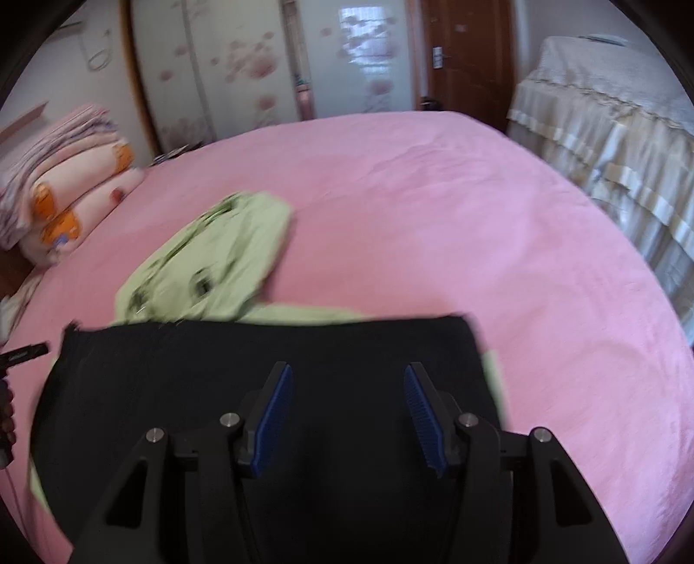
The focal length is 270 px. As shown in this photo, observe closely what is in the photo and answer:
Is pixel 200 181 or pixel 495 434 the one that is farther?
pixel 200 181

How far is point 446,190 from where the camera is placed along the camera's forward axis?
0.38m

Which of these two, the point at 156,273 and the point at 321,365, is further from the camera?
the point at 156,273

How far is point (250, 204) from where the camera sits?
366 millimetres

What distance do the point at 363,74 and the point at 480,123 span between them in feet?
3.46

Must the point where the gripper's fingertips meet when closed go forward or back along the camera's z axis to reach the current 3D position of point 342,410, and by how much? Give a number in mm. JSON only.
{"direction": "forward", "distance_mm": 24}

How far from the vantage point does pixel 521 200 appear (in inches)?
13.47

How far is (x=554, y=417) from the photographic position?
0.14 meters

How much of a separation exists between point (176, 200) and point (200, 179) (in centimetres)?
11.6

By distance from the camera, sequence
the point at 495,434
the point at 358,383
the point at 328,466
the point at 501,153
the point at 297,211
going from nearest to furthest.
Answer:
the point at 495,434 < the point at 328,466 < the point at 358,383 < the point at 297,211 < the point at 501,153

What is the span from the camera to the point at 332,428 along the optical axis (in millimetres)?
144

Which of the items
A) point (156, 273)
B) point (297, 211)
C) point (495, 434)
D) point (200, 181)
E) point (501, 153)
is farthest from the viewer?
point (200, 181)

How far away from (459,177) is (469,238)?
197 mm

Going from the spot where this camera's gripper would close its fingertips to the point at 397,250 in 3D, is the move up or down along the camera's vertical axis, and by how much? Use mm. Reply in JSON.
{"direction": "up", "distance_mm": 88}

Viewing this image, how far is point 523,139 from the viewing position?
42.44 inches

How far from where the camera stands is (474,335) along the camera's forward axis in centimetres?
18.9

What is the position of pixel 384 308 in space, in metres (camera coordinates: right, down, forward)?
(0.032, 0.010, 0.235)

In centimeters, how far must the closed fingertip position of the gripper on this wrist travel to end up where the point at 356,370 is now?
4.9

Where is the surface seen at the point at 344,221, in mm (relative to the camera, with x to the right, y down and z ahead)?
(-6, -102, 346)

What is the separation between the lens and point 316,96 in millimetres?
1409

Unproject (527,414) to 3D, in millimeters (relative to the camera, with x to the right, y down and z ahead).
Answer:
(131, 86, 149)

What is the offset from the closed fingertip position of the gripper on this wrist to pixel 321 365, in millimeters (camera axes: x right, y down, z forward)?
(-20, 11, 52)

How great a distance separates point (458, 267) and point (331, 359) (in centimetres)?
16.4

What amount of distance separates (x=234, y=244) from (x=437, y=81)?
2469mm

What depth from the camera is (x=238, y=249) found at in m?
0.28

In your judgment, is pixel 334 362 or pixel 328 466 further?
pixel 334 362

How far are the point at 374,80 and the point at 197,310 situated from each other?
1830 mm
